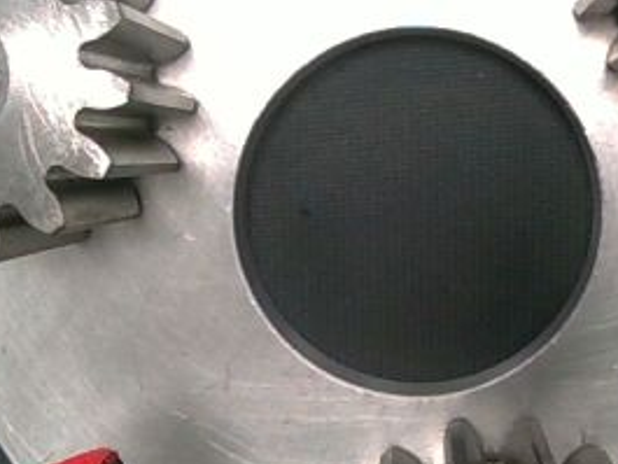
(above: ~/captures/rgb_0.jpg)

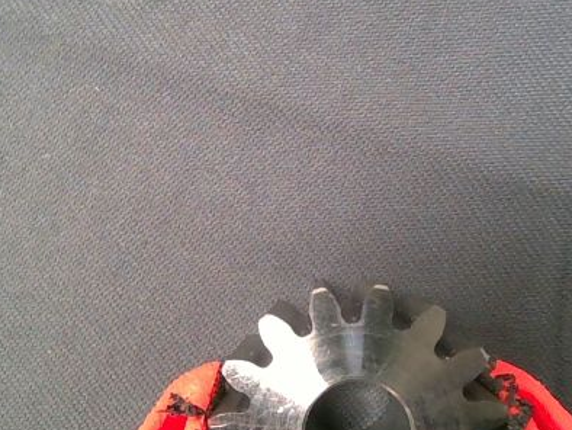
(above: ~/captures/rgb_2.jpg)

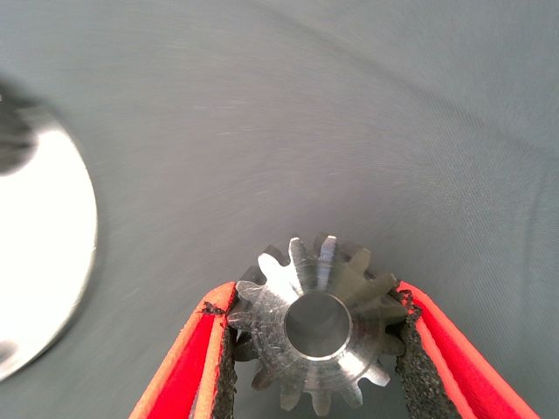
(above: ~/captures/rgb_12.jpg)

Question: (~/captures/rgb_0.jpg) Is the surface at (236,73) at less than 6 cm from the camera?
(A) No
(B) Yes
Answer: A

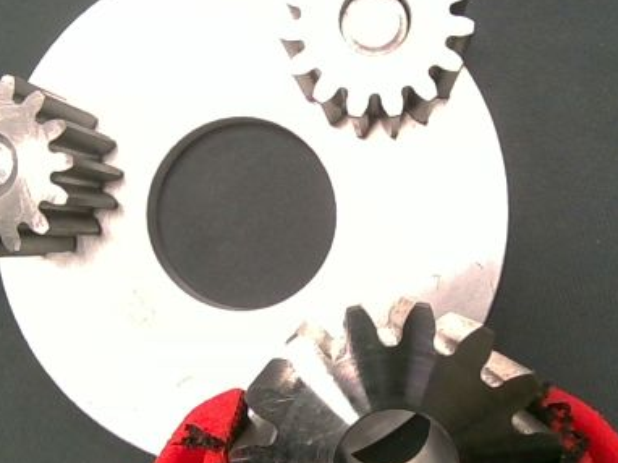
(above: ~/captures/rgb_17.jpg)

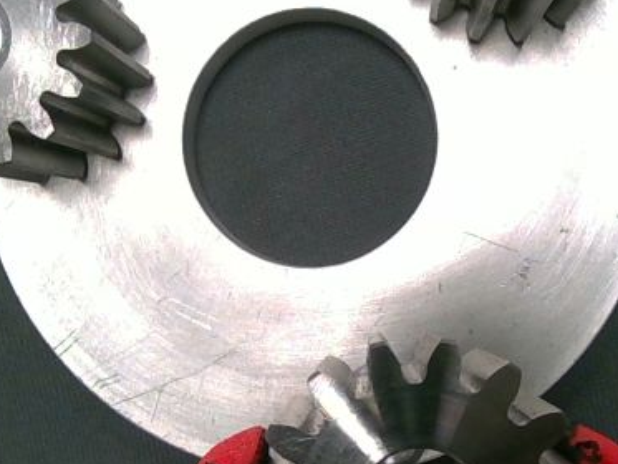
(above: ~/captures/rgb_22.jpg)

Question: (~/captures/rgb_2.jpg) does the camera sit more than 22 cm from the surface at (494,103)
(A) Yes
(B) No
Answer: B

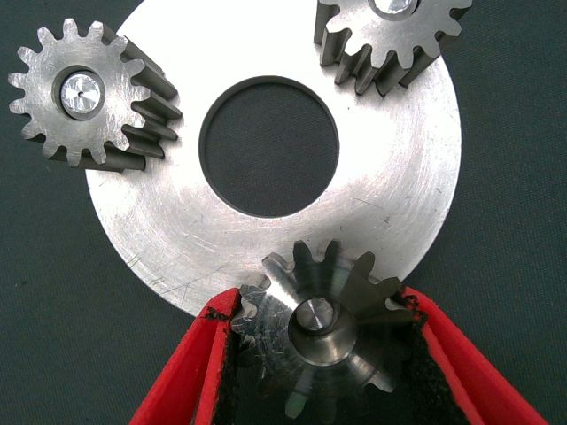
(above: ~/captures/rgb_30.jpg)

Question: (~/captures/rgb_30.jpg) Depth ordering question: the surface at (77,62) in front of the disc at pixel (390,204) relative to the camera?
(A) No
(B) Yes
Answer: B

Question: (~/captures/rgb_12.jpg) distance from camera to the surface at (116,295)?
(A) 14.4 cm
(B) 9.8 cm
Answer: A

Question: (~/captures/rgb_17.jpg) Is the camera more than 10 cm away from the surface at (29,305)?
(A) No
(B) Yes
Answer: B

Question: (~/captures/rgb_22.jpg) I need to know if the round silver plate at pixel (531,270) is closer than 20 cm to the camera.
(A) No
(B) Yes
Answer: B

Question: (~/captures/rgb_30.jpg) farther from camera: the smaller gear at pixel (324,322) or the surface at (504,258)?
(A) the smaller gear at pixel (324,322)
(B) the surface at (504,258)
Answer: B

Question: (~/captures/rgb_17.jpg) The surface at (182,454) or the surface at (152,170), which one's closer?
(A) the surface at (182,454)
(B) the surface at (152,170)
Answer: A

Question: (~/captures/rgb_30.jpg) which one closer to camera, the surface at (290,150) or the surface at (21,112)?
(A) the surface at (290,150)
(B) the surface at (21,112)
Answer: B

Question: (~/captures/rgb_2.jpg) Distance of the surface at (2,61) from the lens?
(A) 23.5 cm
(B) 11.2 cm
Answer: B

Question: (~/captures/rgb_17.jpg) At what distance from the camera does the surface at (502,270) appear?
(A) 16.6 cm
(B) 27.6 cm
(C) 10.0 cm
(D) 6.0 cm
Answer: A

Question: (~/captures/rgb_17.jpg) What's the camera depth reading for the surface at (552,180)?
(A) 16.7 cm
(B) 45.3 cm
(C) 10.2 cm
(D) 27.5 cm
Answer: A

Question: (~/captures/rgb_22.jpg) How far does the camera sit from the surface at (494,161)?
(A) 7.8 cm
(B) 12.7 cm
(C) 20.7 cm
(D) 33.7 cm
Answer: B

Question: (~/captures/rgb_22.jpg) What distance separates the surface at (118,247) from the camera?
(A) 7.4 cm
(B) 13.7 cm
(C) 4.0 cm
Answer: B

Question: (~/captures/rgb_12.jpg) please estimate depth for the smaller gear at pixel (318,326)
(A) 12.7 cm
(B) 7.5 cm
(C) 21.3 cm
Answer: B

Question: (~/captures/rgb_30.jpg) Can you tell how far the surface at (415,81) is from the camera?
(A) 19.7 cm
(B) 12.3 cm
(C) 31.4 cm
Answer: B

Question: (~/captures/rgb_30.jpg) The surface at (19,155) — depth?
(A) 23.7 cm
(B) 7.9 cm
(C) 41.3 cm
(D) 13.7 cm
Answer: D

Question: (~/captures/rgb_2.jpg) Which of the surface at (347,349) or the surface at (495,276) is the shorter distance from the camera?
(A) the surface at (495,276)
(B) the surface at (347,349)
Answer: B

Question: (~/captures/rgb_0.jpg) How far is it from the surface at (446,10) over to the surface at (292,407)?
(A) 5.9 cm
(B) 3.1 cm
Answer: A

